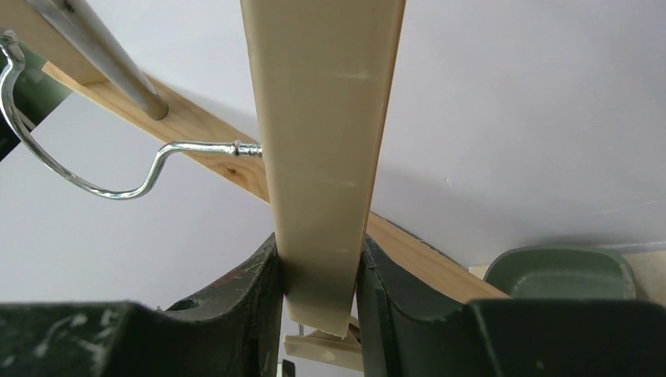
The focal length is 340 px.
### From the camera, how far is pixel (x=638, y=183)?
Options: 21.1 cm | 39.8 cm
39.8 cm

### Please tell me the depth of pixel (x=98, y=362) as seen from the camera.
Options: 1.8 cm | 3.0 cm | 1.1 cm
3.0 cm

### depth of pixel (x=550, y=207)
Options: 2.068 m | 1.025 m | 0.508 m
0.508 m

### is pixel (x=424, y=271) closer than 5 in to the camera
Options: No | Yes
No

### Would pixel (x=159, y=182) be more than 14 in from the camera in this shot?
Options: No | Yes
Yes

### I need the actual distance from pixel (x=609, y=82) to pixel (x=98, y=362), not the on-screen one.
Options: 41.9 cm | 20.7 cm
41.9 cm

